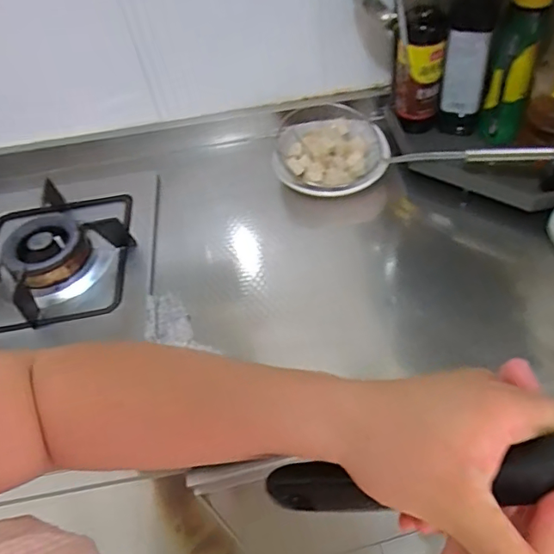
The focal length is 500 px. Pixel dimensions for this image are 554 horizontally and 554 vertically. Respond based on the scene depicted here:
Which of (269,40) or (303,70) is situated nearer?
(269,40)

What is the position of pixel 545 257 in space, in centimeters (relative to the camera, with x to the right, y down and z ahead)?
(39.6, -2.9, 71.5)

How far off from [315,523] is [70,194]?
841 mm

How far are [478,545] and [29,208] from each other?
87.6 cm

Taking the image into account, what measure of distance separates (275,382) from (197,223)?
622 mm

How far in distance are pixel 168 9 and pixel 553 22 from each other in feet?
2.18

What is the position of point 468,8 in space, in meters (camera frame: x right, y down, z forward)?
(0.283, -0.397, 0.723)

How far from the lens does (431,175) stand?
81.6cm

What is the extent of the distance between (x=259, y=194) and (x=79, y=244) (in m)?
0.29

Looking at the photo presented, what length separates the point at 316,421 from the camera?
0.24 m

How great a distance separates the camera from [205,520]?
1.20 meters

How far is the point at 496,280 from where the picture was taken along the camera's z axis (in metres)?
0.66

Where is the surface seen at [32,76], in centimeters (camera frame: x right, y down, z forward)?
(-44.9, -37.0, 96.5)

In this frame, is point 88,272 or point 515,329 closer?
point 515,329

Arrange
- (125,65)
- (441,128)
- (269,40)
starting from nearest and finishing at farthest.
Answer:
(441,128) → (125,65) → (269,40)

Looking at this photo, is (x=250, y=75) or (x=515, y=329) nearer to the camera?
(x=515, y=329)

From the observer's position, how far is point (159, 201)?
88.8 centimetres

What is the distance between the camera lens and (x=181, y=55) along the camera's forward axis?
1089 millimetres

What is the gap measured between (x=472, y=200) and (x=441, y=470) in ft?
2.13

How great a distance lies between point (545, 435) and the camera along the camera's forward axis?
22.6cm

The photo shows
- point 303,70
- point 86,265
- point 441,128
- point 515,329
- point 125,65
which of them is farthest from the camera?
point 303,70

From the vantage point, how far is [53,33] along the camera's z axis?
2.924ft

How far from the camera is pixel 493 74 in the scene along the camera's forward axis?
752 millimetres
